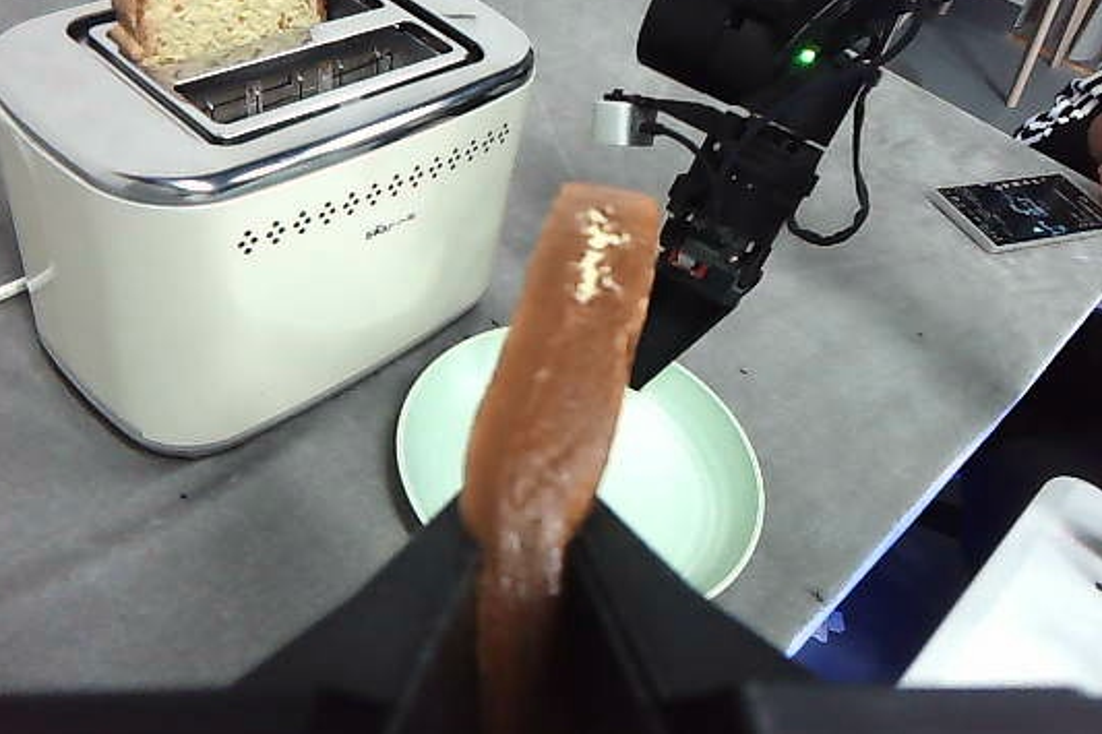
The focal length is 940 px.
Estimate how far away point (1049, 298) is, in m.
0.730
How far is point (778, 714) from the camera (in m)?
0.055
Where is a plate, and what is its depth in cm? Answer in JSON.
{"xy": [681, 480], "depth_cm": 52.3}
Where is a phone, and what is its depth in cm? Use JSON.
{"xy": [1007, 213], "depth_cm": 80.2}
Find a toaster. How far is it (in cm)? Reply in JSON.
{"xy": [249, 224], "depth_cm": 38.7}
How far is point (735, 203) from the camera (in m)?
0.430
